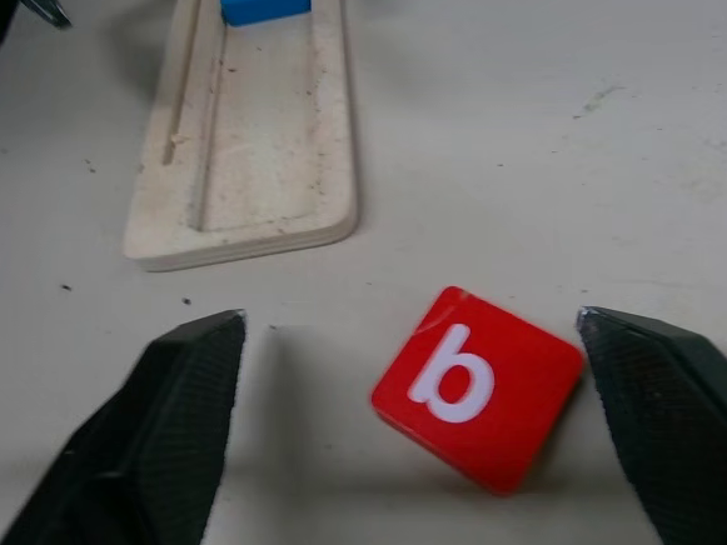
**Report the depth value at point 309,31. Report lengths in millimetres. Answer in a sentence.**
Along the camera's viewing axis, point 309,31 is 162 mm out.

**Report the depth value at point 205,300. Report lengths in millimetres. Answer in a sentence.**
Along the camera's viewing axis, point 205,300 is 121 mm out.

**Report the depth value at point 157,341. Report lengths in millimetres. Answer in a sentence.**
Along the camera's viewing axis, point 157,341 is 76 mm out.

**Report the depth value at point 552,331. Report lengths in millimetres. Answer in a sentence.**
Along the camera's viewing axis, point 552,331 is 104 mm out.

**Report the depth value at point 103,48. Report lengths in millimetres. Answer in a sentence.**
Along the camera's viewing axis, point 103,48 is 182 mm out.

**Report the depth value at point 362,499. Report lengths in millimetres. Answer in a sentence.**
Along the camera's viewing axis, point 362,499 is 93 mm out.

